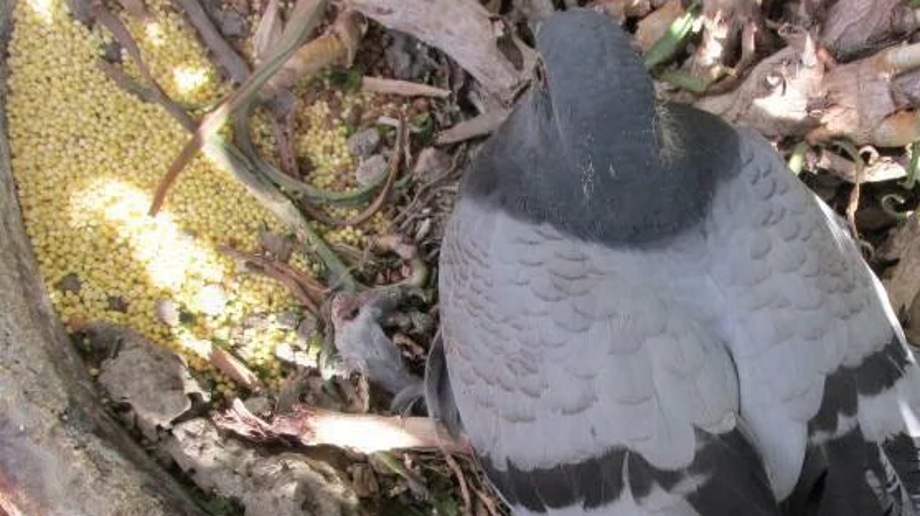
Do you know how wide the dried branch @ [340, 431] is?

approximately 10 mm

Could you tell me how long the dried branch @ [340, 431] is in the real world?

approximately 76 mm

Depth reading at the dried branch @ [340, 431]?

approximately 508 mm

